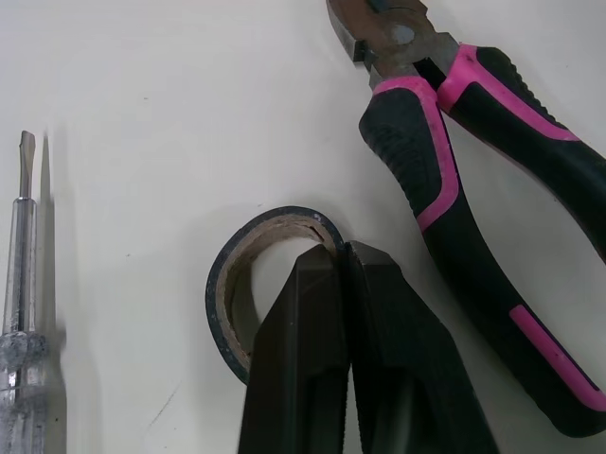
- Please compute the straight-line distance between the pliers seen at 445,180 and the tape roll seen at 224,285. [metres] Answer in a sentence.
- The straight-line distance between the pliers seen at 445,180 and the tape roll seen at 224,285 is 0.063 metres.
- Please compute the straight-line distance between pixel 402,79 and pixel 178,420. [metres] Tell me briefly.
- The straight-line distance between pixel 402,79 and pixel 178,420 is 0.110 metres.
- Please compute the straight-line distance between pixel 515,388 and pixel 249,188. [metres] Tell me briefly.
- The straight-line distance between pixel 515,388 and pixel 249,188 is 0.092 metres.
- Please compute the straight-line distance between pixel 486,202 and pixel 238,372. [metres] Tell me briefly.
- The straight-line distance between pixel 486,202 and pixel 238,372 is 0.084 metres.
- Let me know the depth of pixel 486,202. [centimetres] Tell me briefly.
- Measured from the camera, pixel 486,202 is 11.0 centimetres away.
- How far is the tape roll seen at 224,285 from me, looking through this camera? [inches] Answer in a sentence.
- The z-distance from the camera to the tape roll seen at 224,285 is 3.8 inches.
